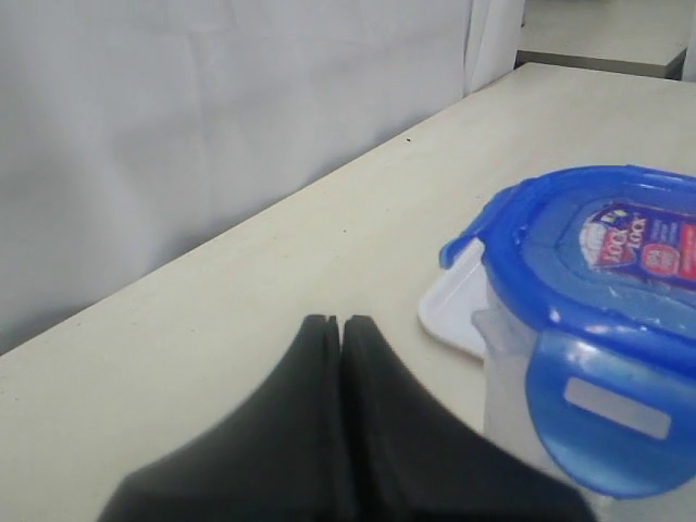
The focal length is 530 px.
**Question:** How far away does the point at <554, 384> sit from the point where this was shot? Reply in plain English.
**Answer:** The distance between the lens and the point at <554, 384> is 11.1 centimetres.

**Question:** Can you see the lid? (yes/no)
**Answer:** yes

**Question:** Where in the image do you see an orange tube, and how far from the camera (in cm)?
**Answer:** This image doesn't seem to have an orange tube in it.

